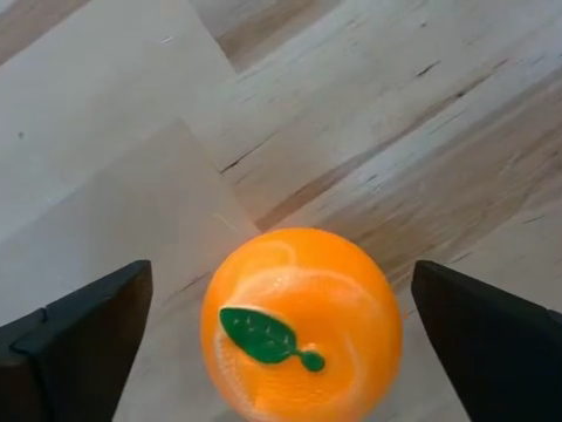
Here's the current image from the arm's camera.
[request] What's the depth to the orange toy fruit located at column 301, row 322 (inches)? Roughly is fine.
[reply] 3 inches
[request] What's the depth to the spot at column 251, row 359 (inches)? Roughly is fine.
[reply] 3 inches
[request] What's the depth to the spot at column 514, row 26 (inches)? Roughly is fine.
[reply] 5 inches
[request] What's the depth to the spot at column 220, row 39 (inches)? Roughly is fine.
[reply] 4 inches
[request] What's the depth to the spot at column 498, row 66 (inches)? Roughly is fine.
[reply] 5 inches
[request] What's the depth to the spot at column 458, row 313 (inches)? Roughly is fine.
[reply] 4 inches
